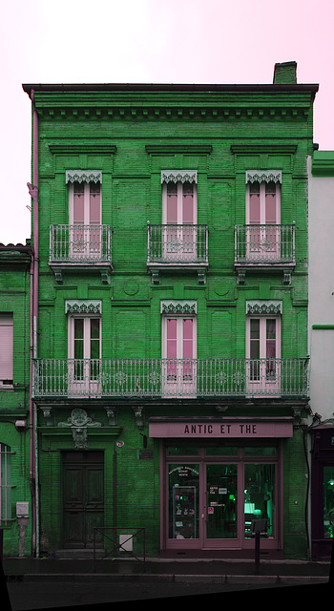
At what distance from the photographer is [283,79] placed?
16656 millimetres

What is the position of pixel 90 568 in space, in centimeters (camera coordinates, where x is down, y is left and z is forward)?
(598, 175, 1353)

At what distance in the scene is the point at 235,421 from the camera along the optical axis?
14938 millimetres

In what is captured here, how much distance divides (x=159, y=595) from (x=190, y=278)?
7633 millimetres

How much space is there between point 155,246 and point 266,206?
3224mm

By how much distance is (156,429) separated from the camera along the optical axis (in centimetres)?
1493

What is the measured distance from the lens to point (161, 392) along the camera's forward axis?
49.8ft

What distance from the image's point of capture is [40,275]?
51.7 feet

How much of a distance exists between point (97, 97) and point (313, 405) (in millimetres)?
9847

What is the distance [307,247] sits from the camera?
51.6 ft

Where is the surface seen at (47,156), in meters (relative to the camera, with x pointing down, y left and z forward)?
(-4.02, 3.23, 16.03)

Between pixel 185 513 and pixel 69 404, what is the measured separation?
4111 millimetres

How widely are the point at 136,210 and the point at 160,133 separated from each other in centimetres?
220

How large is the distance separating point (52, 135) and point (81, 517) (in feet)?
33.3

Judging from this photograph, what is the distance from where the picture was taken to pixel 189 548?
1507cm

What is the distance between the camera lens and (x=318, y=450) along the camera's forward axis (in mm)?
14945

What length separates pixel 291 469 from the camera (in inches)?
598

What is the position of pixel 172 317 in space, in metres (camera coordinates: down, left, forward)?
(0.32, -0.14, 15.86)
